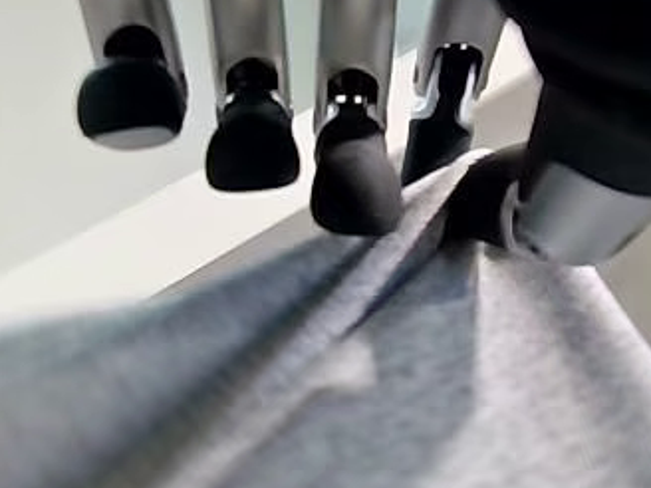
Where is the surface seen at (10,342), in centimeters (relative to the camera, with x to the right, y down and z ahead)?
(-5.4, 1.7, 10.8)

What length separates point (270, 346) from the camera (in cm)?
10.1

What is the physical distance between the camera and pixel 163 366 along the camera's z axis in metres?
0.102

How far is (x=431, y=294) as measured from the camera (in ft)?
0.353

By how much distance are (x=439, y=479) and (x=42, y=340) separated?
0.227 ft

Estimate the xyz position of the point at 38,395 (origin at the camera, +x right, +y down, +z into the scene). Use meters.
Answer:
(-0.045, 0.024, 0.100)

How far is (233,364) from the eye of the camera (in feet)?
0.329

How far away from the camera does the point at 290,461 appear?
0.289 feet

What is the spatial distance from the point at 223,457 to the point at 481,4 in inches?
3.58

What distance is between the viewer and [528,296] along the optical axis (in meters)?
0.107

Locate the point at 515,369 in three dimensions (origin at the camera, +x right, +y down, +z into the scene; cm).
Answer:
(2.9, 1.9, 9.6)

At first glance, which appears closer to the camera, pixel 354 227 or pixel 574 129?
pixel 574 129

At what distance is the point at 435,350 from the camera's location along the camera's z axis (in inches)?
3.91

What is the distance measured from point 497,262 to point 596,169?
0.037 m

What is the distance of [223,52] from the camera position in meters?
0.131

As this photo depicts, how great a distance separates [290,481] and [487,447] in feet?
0.090

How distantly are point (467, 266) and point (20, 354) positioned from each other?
0.254 ft

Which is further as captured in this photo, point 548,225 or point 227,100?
point 227,100

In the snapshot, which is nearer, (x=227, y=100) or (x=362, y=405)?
(x=362, y=405)

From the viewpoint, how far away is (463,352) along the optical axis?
9.9cm
